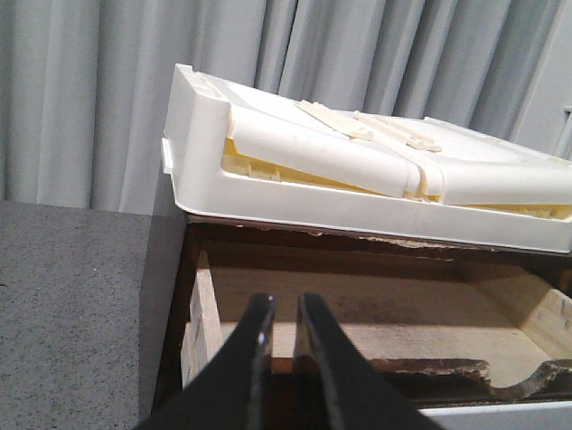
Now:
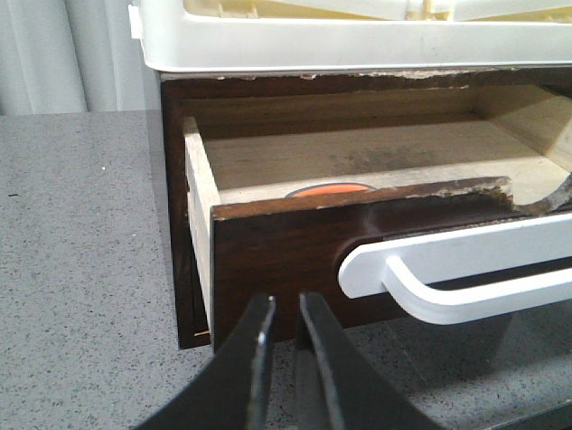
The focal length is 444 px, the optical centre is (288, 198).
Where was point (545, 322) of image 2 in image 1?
out of view
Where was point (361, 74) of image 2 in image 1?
[360, 237]
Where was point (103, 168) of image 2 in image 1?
[94, 269]
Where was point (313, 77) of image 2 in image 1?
[319, 234]
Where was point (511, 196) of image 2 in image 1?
[488, 381]
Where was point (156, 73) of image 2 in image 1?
[185, 214]
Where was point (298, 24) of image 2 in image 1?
[313, 190]
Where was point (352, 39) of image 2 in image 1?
[357, 207]
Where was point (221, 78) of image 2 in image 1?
[240, 226]
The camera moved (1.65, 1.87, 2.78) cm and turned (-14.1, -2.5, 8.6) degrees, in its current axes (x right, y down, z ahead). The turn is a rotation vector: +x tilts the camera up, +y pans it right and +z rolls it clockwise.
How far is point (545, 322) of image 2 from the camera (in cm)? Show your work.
Same point in image 1: out of view, so can't triangulate
Estimated depth: about 39.5 cm
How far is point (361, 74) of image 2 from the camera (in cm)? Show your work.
Same point in image 1: (360, 237)
Lens distortion: small
With the camera's turn undone = (360, 237) rotated by (14.1, 2.5, -8.6) degrees = (378, 114)
Disparity in y = 114 - 74 = 40 px
Pixels from centre = 114 - 198 = -84 px
Depth = (focal length * move down - pixels from centre * move ahead) / disparity = (444 * 1.87 - (-84) * 2.78) / 40 = (830.28 - (-233.52)) / 40 = 1063.8 / 40 = 26.6 cm
